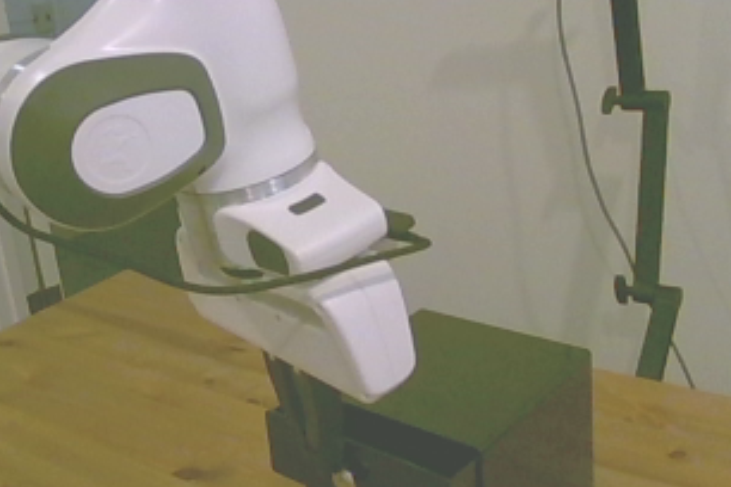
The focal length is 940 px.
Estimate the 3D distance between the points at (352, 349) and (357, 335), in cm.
0.8
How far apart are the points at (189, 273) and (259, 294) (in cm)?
8.4
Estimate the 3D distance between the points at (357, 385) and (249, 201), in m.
0.116
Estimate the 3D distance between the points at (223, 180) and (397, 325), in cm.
12.3
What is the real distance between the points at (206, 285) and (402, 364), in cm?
16.5
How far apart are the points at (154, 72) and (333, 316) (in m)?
0.156
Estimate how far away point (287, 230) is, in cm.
49.9
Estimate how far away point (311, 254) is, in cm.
48.6
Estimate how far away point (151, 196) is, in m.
0.472
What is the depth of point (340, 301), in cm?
49.1
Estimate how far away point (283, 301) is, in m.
0.552
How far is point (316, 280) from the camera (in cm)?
49.7
